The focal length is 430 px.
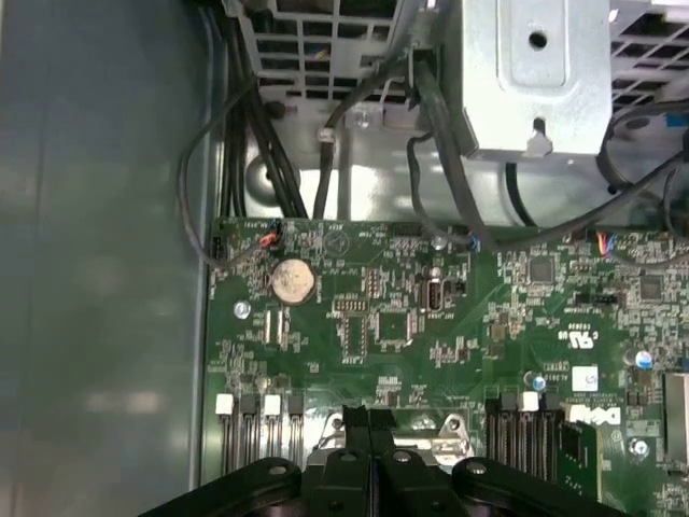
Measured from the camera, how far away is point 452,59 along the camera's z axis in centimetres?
14.1

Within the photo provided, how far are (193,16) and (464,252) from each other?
6.45 inches

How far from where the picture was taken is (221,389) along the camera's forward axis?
7.97 inches

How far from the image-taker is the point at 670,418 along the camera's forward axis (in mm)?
211

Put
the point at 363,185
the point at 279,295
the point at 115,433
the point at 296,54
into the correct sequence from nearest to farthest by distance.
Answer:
the point at 115,433 < the point at 296,54 < the point at 279,295 < the point at 363,185

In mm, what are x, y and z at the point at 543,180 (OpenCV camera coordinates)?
(110, -46, 234)

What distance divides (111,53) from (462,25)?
10.5 centimetres

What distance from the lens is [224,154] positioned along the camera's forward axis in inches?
8.85

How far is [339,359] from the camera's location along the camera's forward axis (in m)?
0.207

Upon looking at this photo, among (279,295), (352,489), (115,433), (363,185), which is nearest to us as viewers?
(352,489)

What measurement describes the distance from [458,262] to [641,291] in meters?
0.098

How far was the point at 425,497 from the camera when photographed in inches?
3.55

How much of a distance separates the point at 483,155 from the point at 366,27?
0.069 meters

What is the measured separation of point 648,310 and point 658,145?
0.317ft

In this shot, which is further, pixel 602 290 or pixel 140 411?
pixel 602 290

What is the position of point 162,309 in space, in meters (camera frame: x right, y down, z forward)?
(-0.066, 0.017, 0.154)

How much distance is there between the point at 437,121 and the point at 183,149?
0.102 m

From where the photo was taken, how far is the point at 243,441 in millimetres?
198

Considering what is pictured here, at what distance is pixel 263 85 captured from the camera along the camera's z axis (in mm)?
207

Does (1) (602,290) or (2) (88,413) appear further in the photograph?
(1) (602,290)

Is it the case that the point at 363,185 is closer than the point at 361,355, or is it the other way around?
the point at 361,355

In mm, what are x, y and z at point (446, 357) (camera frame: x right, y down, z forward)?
(50, 46, 210)

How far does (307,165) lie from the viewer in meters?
0.230
